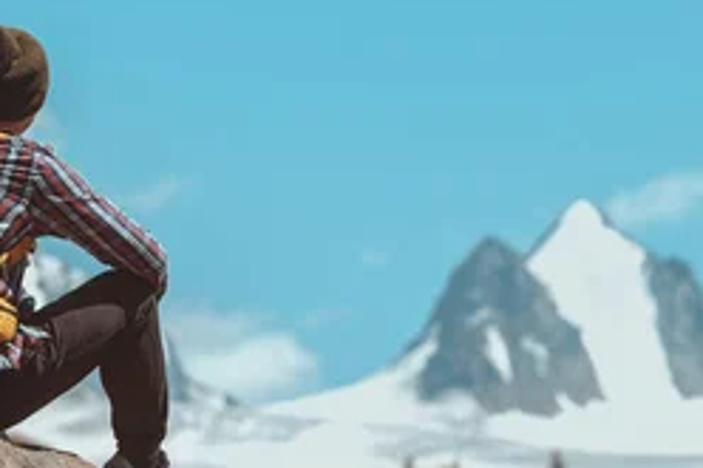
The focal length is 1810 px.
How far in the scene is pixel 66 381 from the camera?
34.6ft

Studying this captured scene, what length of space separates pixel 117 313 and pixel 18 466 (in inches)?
40.7

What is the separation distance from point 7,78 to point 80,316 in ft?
4.61

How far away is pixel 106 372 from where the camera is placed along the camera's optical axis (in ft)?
35.6

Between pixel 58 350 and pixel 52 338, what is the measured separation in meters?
0.07

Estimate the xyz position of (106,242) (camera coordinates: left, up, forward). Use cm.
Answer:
(138, -5, 1020)

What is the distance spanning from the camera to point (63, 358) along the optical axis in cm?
1015

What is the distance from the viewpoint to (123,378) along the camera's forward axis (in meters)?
10.8

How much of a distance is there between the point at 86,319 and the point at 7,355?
50 cm

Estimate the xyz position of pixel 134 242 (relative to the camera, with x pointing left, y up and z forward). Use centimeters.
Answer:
(123, -5, 1030)

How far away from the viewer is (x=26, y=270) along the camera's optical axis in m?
10.4

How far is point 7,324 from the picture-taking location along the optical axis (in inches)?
386

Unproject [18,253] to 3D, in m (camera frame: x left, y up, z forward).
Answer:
(1.87, -0.11, 10.17)

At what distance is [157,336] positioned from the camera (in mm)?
10784

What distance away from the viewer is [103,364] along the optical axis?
35.1 feet

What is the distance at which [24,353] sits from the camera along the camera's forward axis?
10122 millimetres
